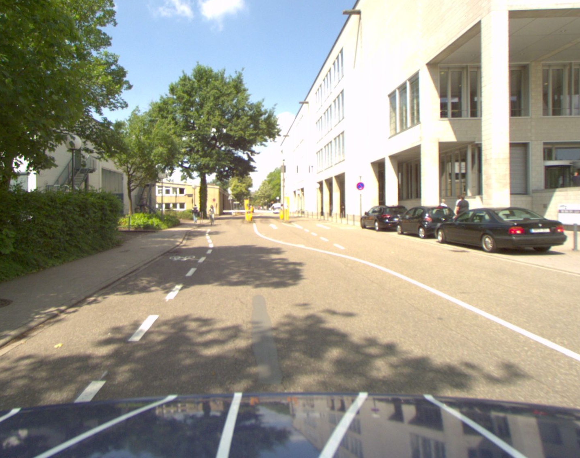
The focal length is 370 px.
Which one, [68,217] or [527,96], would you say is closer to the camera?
[68,217]

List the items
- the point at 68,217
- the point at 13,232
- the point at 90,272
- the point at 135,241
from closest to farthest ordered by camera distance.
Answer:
the point at 13,232 < the point at 90,272 < the point at 68,217 < the point at 135,241

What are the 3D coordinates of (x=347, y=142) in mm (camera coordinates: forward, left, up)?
(36753, -5226, 8441)

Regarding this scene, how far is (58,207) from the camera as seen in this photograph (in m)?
8.92

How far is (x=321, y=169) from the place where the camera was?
50.5 meters

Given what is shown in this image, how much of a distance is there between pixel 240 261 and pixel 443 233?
27.9ft

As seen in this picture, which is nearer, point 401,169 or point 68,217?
point 68,217

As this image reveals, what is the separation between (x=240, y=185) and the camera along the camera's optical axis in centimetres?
7031

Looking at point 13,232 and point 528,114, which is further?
point 528,114

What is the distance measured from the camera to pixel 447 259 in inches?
471

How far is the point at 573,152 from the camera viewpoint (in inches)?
1098

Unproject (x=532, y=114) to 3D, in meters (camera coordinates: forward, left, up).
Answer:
(21.43, -12.60, 6.16)

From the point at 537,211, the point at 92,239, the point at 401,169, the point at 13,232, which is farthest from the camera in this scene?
the point at 401,169

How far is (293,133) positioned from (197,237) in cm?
6361

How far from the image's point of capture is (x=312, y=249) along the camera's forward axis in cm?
1362

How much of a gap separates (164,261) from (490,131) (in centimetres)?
1351

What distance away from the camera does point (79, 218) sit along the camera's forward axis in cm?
1050

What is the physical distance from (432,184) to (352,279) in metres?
14.6

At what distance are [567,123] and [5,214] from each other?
1012 inches

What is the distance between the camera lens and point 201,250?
13768 millimetres

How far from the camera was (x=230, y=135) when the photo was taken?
4137cm

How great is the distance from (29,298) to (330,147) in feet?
133

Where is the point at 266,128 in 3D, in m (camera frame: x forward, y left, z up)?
(39.16, 2.84, 10.79)
